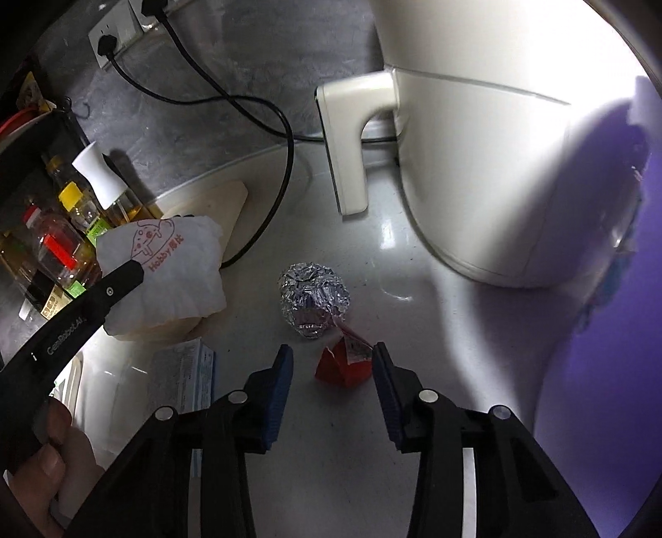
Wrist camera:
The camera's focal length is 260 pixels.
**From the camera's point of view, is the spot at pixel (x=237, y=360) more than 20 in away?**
No.

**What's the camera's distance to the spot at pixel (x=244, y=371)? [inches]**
Approx. 6.9 in.

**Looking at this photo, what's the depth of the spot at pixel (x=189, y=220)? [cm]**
Approx. 17.1 cm.

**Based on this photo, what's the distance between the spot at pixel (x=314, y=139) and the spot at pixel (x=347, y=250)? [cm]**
Approx. 16.1 cm.

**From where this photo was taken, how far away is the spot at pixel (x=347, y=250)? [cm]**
Approx. 21.8 cm.

